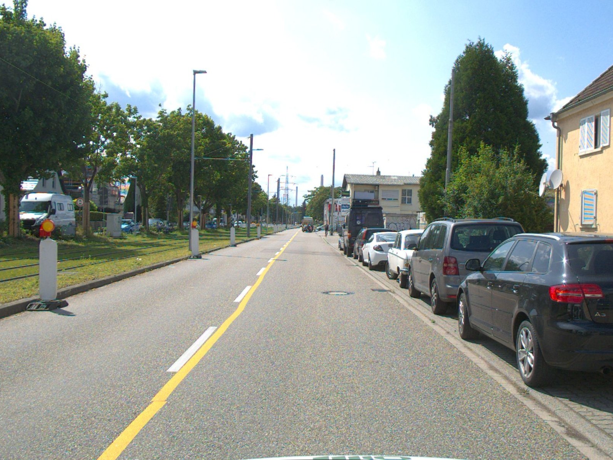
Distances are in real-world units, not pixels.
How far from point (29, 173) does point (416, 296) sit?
2668 cm

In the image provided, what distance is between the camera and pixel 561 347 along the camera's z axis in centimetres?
539

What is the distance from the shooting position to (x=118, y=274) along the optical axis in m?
16.8

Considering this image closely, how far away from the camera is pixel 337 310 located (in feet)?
37.4

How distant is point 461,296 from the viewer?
889 cm

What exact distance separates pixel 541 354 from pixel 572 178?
22.8 meters

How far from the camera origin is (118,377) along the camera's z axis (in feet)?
21.3

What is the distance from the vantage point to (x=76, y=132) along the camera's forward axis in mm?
33530

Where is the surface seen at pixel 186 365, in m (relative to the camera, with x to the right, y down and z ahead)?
(-1.32, 1.41, 6.85)

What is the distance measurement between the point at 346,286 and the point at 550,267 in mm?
10334

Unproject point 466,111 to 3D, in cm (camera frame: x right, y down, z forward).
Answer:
(1047, -738, 3999)

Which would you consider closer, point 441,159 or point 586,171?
point 586,171

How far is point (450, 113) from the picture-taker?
126 ft

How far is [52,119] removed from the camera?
102 feet

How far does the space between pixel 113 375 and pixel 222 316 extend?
165 inches

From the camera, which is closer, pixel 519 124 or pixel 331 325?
pixel 331 325

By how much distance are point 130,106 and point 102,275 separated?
29.4 meters

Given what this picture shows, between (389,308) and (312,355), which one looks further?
(389,308)

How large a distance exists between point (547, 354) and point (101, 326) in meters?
6.55

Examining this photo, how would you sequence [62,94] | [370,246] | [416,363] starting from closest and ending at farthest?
[416,363]
[370,246]
[62,94]

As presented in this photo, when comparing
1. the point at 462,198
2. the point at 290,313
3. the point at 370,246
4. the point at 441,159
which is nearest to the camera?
the point at 290,313

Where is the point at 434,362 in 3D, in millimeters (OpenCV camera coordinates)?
(1480, 1453, 7111)

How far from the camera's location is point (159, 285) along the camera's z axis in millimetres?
15408
